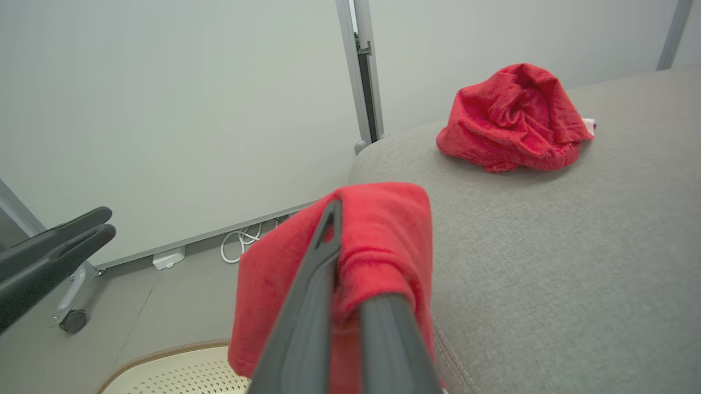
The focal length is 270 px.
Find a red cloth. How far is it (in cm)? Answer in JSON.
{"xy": [515, 127], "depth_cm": 29.0}
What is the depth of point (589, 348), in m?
0.168
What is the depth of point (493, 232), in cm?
25.5
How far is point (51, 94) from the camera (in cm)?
57.4
